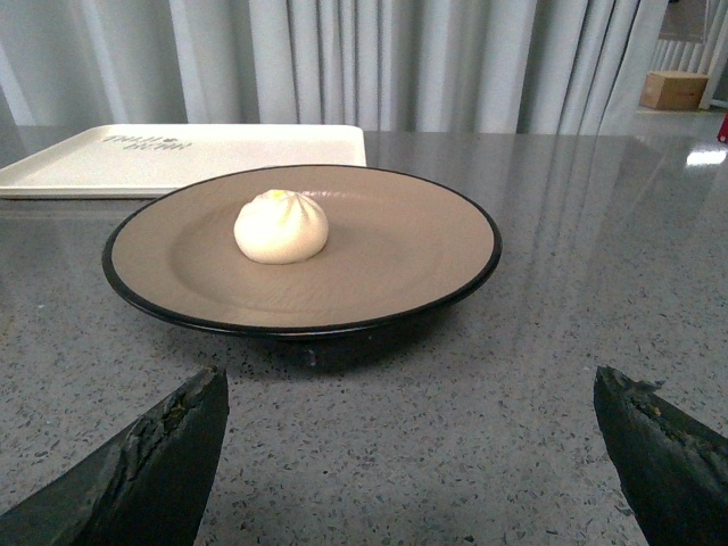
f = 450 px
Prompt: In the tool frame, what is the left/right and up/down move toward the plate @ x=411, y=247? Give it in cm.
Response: Right 2.2 centimeters, down 6.0 centimeters

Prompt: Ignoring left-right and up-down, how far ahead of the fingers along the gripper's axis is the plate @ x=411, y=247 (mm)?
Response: 188 millimeters

